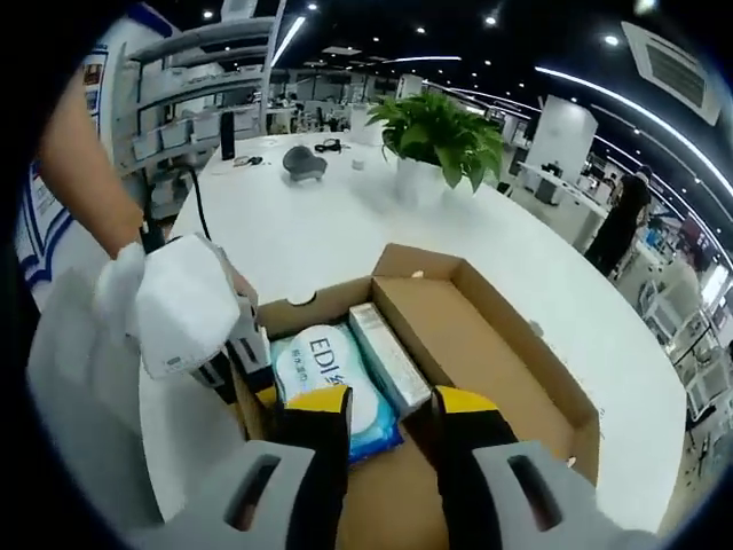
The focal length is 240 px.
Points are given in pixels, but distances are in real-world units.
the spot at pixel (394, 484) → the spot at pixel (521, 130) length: 634 cm.
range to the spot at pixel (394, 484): 17 cm.
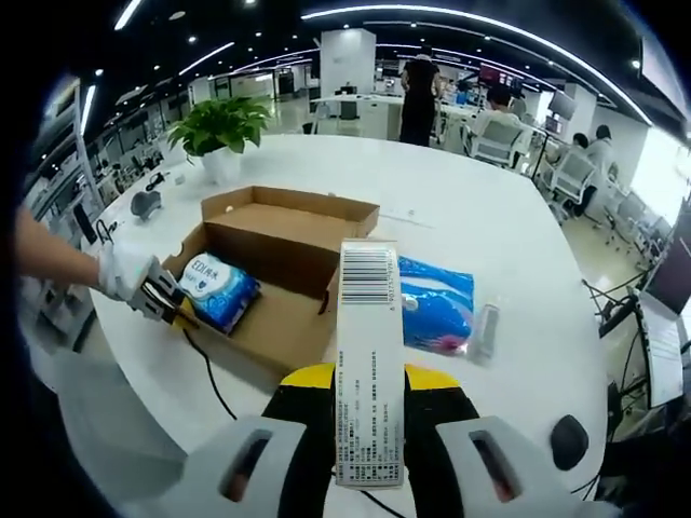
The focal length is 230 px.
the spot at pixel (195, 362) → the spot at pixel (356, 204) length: 38 cm.
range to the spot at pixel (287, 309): 32 cm.
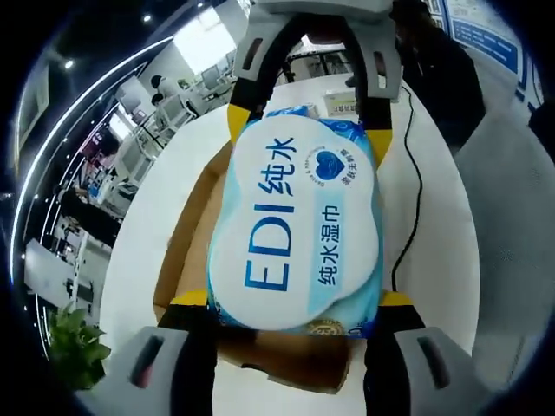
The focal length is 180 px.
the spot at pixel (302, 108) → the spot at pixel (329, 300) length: 39 cm.
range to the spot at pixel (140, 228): 49 cm.
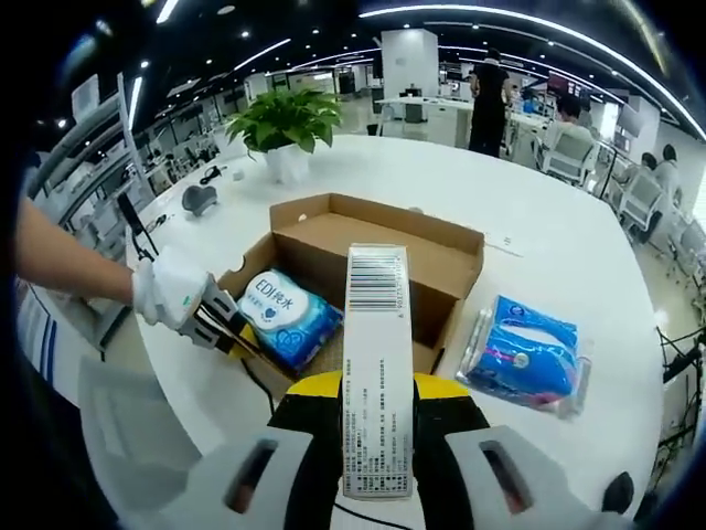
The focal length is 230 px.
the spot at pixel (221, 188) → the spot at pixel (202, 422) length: 87 cm.
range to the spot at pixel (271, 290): 29 cm.
